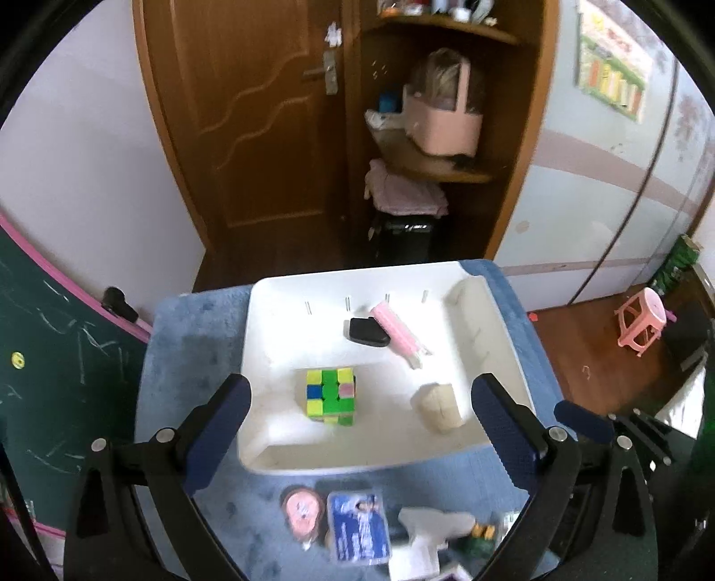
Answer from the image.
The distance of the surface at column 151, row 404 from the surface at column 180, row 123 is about 1104 mm.
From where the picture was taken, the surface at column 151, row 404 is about 303 mm away.
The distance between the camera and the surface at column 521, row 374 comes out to 250 mm.
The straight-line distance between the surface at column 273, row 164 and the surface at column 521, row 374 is 1179 mm.
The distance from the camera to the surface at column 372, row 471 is 269 mm.
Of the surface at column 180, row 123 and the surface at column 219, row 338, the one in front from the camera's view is the surface at column 219, row 338.
